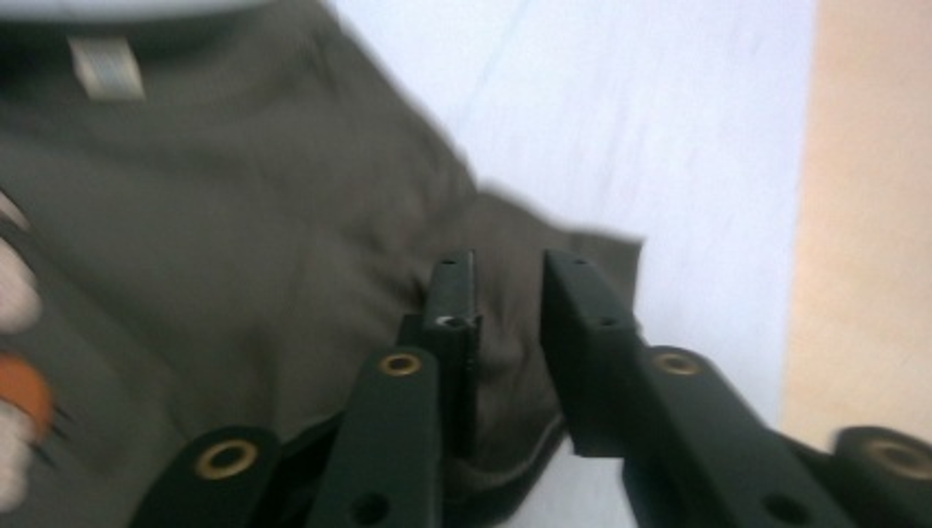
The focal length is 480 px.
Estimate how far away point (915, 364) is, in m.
0.164
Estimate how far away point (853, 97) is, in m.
0.225
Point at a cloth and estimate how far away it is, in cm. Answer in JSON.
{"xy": [247, 205], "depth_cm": 14.2}
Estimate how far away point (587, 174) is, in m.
0.168
